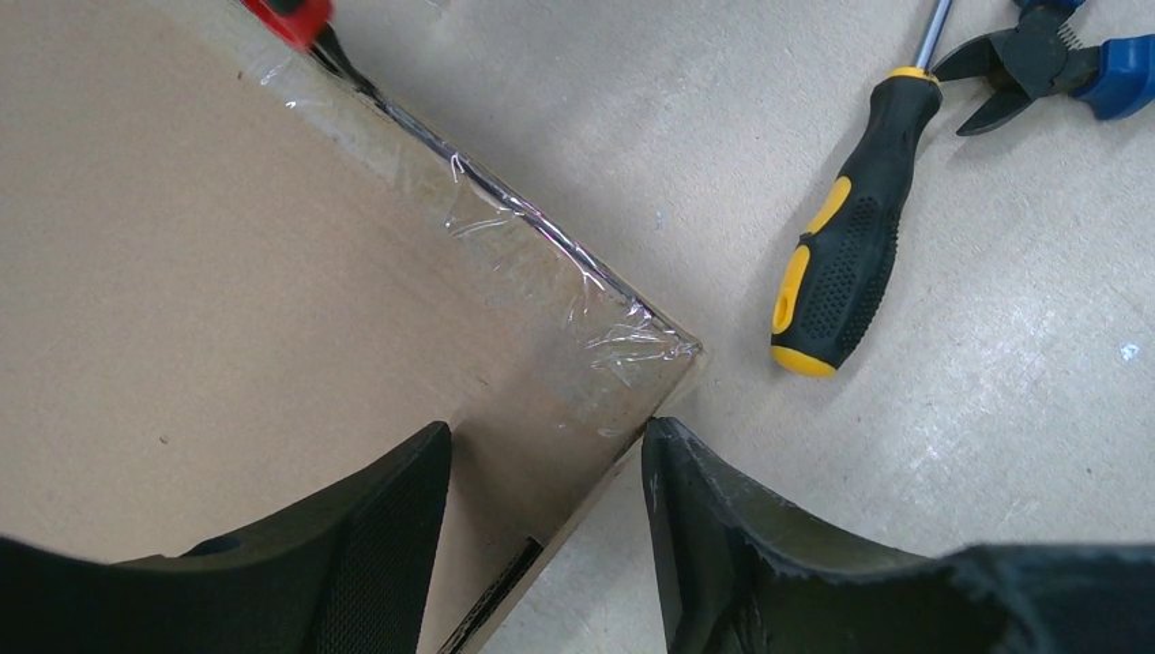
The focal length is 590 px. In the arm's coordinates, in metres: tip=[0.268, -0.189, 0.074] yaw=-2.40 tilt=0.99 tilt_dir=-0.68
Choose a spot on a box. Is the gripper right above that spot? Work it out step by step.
Box: pixel (282, 296)
Going straight down, the gripper lands at: (555, 428)
Gap right in the image ≈ -0.075 m
Gap up in the image ≈ 0.035 m
Image right, in the arm's axes = (cos(yaw), sin(yaw)) = (cos(-2.40), sin(-2.40)) = (-0.737, -0.675)
Image up, in the arm's axes = (-sin(yaw), cos(yaw)) = (0.675, -0.737)
Move = gap right * image right + gap up * image up = -0.075 * (-0.737, -0.675) + 0.035 * (0.675, -0.737) = (0.079, 0.025) m
Goal = tip + move = (0.268, -0.189) + (0.079, 0.025) = (0.347, -0.164) m
Distance to move = sqrt(0.079^2 + 0.025^2) = 0.083 m
Lined up (within 0.02 m)? 0.083 >= 0.02, so no
